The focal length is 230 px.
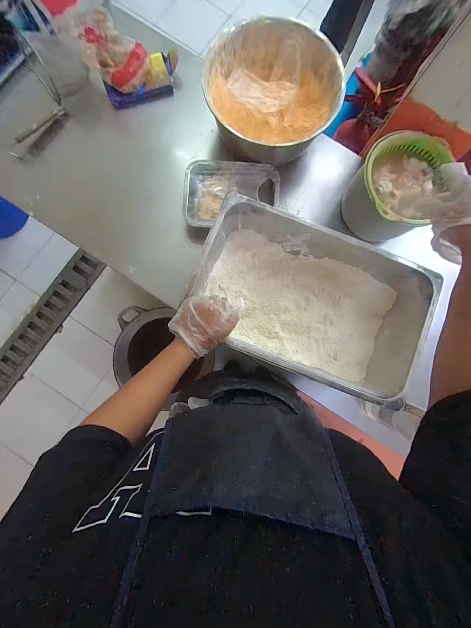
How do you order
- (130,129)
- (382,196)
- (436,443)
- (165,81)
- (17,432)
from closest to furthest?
(436,443) → (382,196) → (165,81) → (130,129) → (17,432)

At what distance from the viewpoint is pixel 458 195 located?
0.351 metres

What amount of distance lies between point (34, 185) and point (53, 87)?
316 mm

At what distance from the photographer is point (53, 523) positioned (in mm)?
246

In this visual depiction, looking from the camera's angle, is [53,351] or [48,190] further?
[53,351]

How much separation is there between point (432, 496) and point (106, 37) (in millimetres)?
1140

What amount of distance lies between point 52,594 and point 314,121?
989 mm

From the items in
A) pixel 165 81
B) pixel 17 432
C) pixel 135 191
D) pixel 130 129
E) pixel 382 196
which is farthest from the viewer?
pixel 17 432

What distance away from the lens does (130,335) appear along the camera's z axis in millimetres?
1193

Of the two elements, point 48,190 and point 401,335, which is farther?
point 48,190

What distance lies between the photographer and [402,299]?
580 mm

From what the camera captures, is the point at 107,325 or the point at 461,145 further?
the point at 107,325

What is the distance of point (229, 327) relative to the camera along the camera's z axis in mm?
466

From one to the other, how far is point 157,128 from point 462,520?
3.977 feet

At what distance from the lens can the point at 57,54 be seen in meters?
0.619

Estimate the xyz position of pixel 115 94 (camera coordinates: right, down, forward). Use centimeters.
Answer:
(-37.5, -68.5, 71.0)

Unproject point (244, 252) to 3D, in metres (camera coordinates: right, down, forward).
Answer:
(0.024, -0.171, 0.629)

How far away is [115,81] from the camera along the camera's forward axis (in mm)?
673

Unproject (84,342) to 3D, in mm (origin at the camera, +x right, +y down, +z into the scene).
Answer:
(-1017, 193, 1538)

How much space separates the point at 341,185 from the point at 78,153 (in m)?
0.914

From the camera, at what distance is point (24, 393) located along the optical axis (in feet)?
4.498

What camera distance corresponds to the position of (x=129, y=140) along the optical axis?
0.868 meters

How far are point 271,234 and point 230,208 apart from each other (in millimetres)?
156
